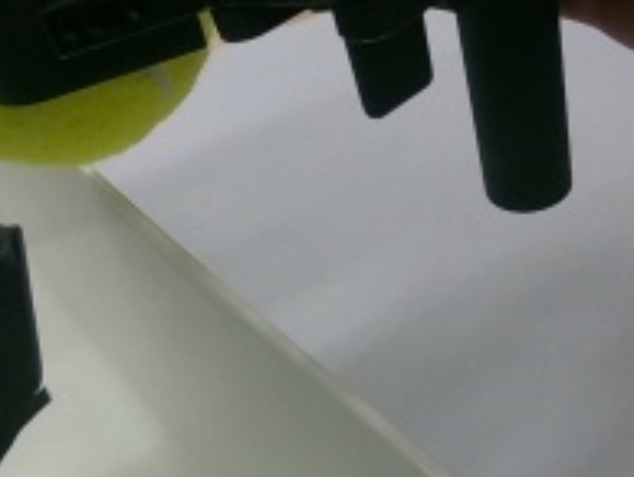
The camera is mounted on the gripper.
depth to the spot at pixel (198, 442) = 228 mm.
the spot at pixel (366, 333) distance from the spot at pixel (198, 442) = 84 mm.
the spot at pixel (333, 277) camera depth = 309 mm.
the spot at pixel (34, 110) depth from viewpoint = 112 mm.
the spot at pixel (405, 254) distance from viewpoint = 322 mm.
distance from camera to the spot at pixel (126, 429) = 246 mm.
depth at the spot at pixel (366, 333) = 284 mm.
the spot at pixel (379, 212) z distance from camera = 347 mm.
